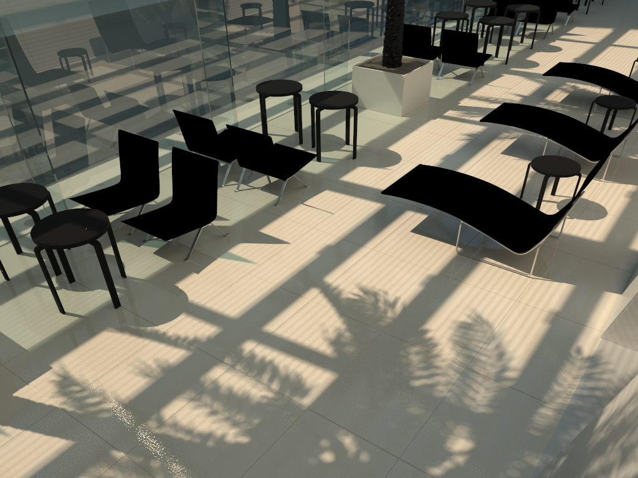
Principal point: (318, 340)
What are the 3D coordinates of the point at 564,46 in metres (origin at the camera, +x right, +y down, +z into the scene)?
(5.51, -6.58, 12.18)

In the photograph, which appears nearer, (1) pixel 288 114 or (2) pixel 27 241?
(2) pixel 27 241

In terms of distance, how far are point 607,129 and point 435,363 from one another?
628cm

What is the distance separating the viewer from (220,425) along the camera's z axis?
416 cm

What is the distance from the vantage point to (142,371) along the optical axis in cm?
461

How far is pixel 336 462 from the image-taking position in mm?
3891

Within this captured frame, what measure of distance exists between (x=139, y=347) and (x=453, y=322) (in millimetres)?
2865

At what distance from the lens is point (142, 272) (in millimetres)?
5736

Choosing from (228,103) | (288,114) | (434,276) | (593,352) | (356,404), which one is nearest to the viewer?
(356,404)

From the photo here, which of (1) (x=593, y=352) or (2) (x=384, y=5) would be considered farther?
(2) (x=384, y=5)

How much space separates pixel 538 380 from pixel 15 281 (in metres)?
5.19

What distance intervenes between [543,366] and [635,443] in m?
2.66

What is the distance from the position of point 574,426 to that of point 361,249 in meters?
2.91

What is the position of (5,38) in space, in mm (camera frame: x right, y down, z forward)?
(-2873, -2772, 4985)

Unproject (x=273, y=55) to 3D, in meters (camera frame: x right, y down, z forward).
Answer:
(-0.72, -4.45, 8.50)

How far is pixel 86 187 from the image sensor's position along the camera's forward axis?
6.77 meters

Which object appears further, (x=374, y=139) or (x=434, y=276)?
(x=374, y=139)

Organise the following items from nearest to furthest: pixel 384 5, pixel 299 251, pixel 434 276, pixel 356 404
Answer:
pixel 356 404 → pixel 434 276 → pixel 299 251 → pixel 384 5

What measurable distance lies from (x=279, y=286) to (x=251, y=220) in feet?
4.65

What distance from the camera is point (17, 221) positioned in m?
6.21

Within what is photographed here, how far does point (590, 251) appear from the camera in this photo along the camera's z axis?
19.4ft

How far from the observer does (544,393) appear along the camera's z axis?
4355 mm

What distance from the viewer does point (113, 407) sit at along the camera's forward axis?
4314mm
